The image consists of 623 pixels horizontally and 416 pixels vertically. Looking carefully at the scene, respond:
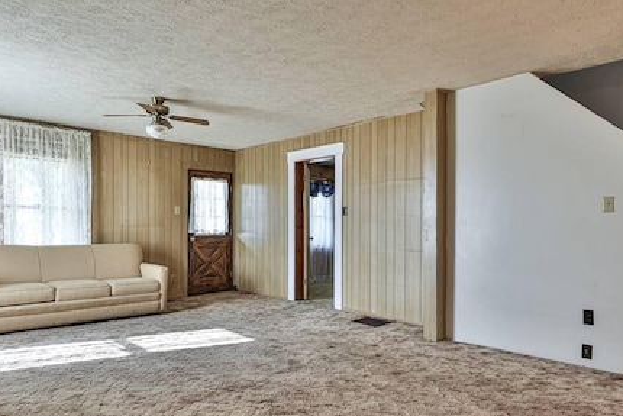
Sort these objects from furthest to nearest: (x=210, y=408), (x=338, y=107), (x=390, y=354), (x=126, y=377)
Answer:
(x=338, y=107) → (x=390, y=354) → (x=126, y=377) → (x=210, y=408)

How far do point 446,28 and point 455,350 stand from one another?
2.72 m

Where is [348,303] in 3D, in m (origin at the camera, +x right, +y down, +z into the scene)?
(0.50, 1.29, 5.84)

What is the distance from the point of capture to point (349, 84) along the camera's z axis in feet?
14.2

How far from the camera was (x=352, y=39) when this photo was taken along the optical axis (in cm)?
329

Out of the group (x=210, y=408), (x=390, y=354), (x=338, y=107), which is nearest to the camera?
(x=210, y=408)

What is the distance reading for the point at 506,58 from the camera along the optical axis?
3623 millimetres

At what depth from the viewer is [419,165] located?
5148mm

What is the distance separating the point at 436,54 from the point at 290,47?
1150 mm

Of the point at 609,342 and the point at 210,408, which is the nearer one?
the point at 210,408

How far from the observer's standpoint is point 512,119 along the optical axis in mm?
4036

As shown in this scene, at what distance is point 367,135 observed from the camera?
19.0 ft

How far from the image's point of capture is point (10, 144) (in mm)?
5582

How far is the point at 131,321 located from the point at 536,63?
198 inches

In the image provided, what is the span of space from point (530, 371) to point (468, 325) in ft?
3.00

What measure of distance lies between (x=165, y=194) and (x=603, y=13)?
604 cm

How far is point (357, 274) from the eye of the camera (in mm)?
5791

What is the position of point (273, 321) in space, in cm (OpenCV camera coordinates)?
(-46, 137, 522)

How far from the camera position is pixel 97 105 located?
5.10m

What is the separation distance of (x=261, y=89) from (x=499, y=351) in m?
3.38

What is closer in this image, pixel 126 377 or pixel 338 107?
pixel 126 377

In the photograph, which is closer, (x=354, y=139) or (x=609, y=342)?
(x=609, y=342)

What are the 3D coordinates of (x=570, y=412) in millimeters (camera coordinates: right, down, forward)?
(1590, 1256, 2606)
